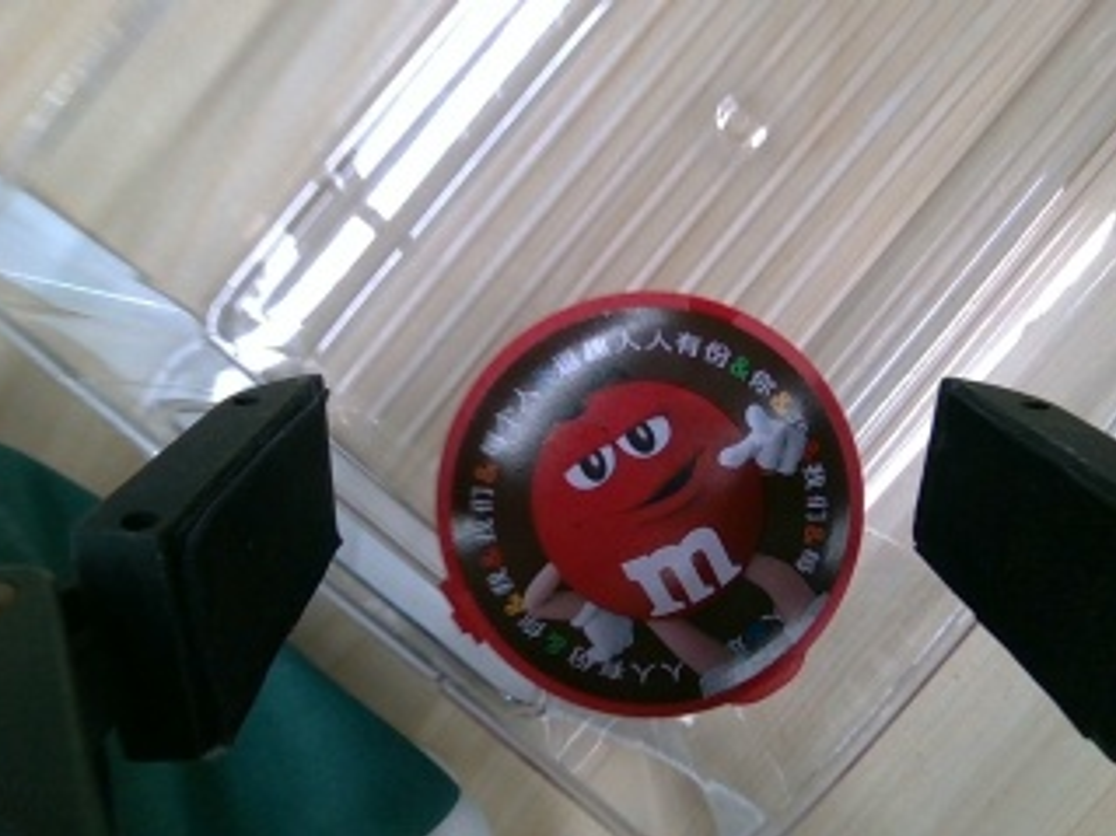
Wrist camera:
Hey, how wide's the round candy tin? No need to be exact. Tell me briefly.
To grasp the round candy tin, the gripper must open about 5 cm.
